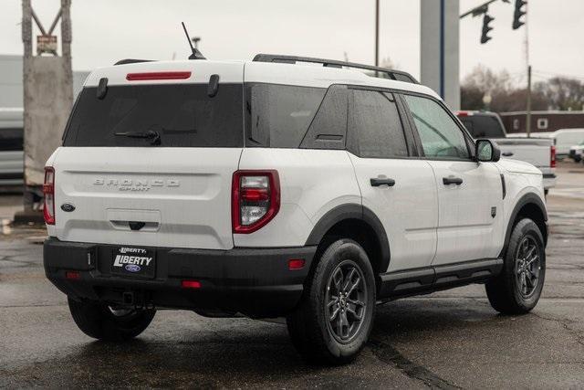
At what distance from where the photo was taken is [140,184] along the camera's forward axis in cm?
628

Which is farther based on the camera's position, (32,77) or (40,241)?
(32,77)

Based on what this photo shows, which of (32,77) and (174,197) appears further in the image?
(32,77)

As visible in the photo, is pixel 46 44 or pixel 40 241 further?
pixel 46 44

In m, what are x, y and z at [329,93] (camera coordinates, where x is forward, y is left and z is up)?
(6.64, -0.24, 0.65)

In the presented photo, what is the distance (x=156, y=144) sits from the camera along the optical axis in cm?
629

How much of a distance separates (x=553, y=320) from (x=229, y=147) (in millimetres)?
3619

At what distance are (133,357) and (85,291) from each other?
62 centimetres

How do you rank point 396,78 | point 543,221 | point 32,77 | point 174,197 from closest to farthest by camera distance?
point 174,197 → point 396,78 → point 543,221 → point 32,77

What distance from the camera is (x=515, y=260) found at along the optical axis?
852cm

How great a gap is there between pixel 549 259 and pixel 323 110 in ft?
24.4

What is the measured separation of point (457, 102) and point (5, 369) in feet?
55.6

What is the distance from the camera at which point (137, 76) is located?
651 centimetres

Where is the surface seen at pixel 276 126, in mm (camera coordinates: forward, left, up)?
(6121, 94, 405)

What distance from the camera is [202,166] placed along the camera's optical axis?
19.8 feet

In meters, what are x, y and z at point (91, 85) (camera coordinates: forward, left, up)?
(6.71, 1.30, 0.71)

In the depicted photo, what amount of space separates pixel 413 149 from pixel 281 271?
180cm

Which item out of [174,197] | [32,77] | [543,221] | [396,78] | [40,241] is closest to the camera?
[174,197]

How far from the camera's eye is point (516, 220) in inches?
344

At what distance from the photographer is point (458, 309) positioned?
29.4ft

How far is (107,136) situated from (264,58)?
1.11m

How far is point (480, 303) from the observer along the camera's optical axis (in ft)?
30.5

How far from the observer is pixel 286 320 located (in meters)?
6.30
